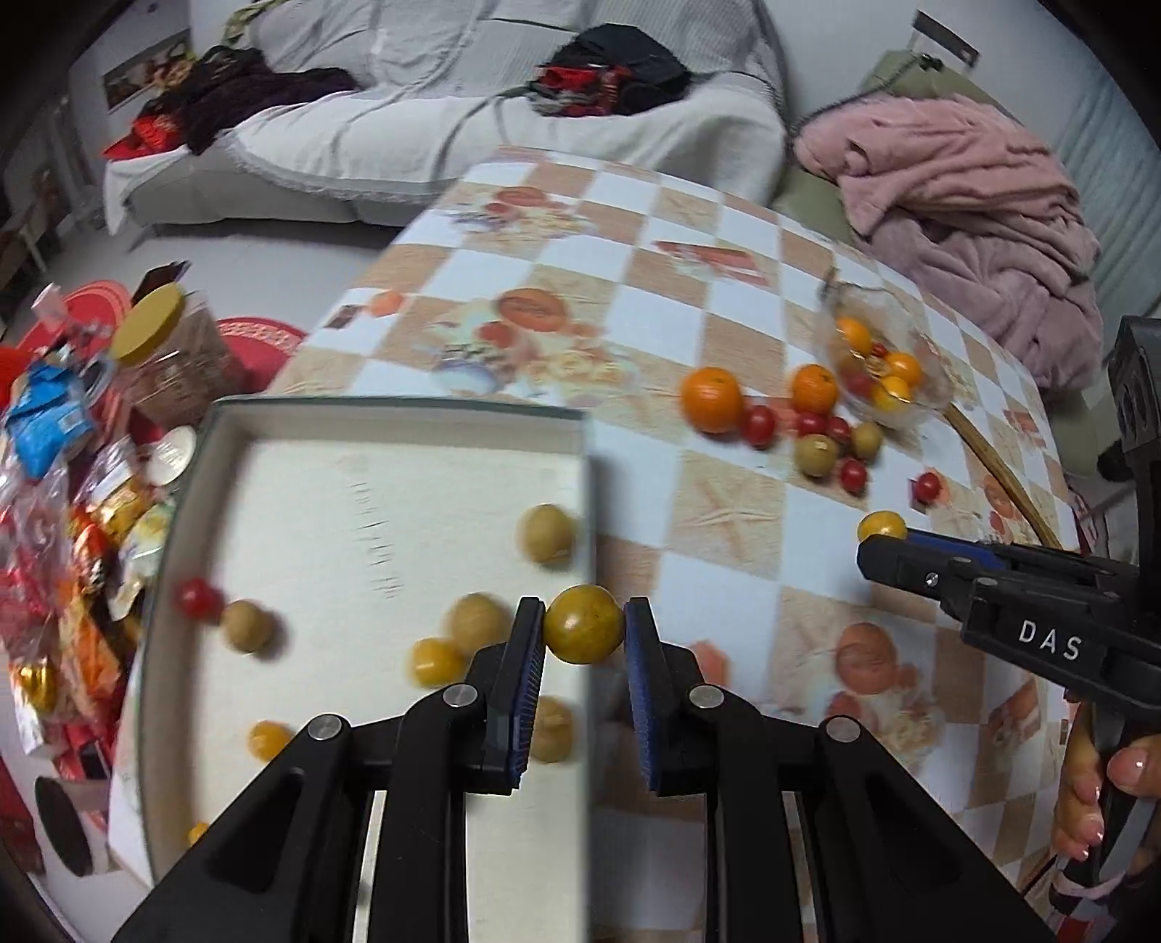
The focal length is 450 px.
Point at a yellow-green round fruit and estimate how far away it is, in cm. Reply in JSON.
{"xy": [583, 624], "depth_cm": 10.8}
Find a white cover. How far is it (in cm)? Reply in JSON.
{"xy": [407, 137], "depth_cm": 68.0}
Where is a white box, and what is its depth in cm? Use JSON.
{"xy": [407, 464], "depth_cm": 21.6}
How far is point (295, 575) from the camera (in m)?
0.181
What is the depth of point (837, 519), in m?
0.239
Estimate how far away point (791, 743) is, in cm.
6.2
